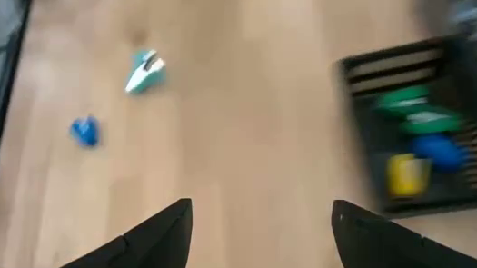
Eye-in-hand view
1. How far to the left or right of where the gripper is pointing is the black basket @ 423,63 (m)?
right: 0.169m
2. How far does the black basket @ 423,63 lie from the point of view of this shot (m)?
0.284m
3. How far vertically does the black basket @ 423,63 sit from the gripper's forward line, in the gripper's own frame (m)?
up: 0.046m
